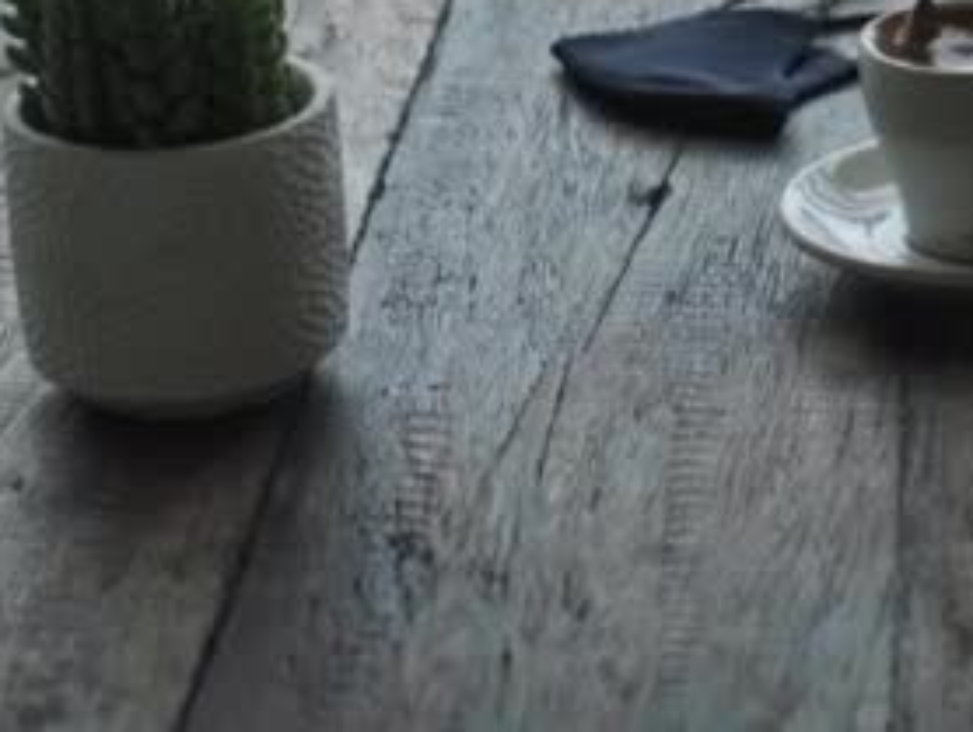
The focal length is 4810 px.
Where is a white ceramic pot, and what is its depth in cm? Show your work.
Pixel: (180, 260)
Opposite edges: (15, 288), (344, 236)
Size in the image = √((344 - 15)² + (288 - 236)²) = 333 px
Real size ≈ 11.0 cm
Depth = focal length · real size / size in the image = 4810 · 11.0 / 333 = 158.9 cm
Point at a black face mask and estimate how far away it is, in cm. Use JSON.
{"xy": [729, 57], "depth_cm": 189.5}
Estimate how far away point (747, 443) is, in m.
1.597
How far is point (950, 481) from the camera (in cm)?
156.9
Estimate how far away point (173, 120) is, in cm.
157.1
